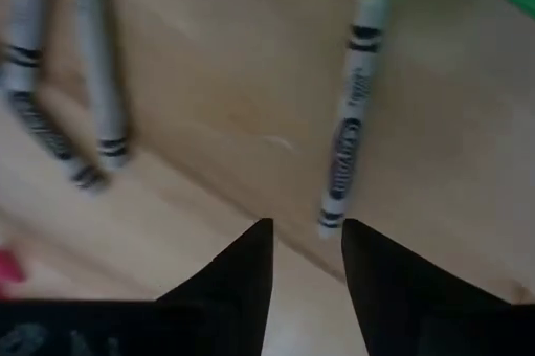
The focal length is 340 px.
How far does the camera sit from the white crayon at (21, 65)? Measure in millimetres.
117
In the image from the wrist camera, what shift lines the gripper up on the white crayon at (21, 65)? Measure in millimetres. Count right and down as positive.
(-100, -52)
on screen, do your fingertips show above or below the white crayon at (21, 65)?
below
